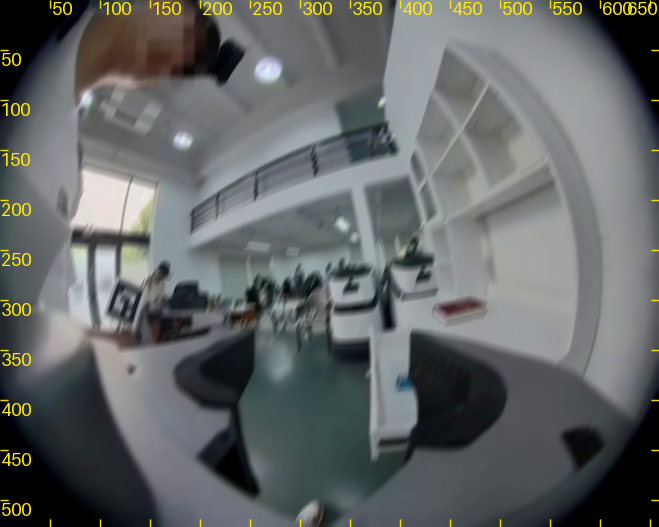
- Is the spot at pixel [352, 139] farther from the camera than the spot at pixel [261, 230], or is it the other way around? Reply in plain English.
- It's the spot at pixel [261, 230].
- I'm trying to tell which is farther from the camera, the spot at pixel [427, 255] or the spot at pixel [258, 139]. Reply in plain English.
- The spot at pixel [258, 139] is more distant.
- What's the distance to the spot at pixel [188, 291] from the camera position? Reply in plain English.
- Maybe 142 cm.
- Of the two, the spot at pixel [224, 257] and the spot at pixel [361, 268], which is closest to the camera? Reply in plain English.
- The spot at pixel [361, 268] is nearer the lens.
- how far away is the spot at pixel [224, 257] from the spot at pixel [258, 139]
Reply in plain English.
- Roughly 435 cm in a straight line.
